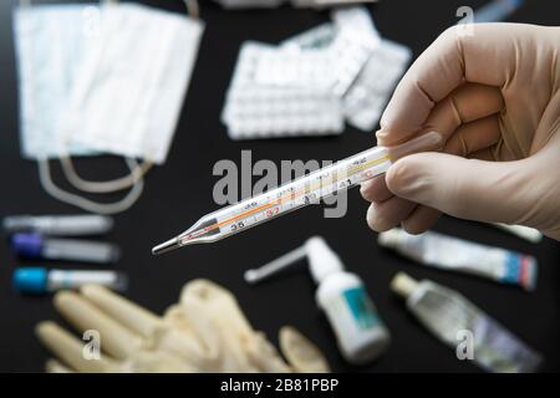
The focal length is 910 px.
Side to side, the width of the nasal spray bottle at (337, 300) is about 3.4 cm.
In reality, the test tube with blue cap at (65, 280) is 1.3 cm wide.
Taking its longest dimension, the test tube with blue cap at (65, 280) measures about 8.4 cm.
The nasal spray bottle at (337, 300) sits 64.0 cm from the camera.
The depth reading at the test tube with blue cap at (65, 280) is 66.7 cm.
